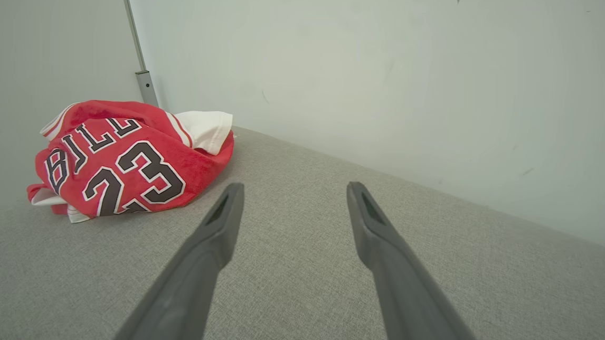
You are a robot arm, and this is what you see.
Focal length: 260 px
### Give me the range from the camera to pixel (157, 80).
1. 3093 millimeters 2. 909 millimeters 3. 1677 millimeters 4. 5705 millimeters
2

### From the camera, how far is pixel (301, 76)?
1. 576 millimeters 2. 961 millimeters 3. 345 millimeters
1

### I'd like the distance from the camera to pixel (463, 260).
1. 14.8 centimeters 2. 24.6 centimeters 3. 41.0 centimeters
2

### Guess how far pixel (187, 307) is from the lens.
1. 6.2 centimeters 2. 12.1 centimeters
1

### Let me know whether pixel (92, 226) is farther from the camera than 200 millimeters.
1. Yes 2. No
1

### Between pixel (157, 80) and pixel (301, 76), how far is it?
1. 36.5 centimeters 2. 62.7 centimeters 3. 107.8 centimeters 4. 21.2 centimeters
2

